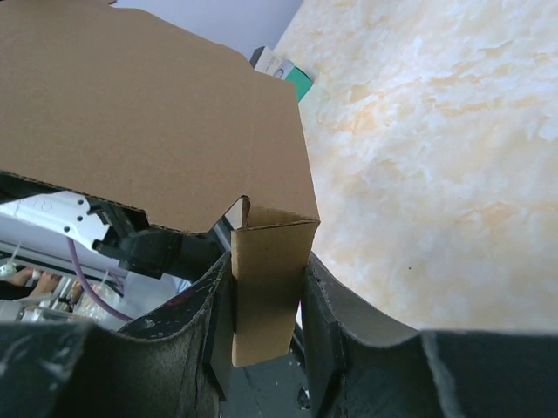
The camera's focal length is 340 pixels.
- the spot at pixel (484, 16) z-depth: 31.2 cm
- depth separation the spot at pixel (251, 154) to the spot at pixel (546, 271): 7.2 cm
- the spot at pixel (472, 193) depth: 25.6 cm
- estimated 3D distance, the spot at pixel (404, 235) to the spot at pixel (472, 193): 6.1 cm
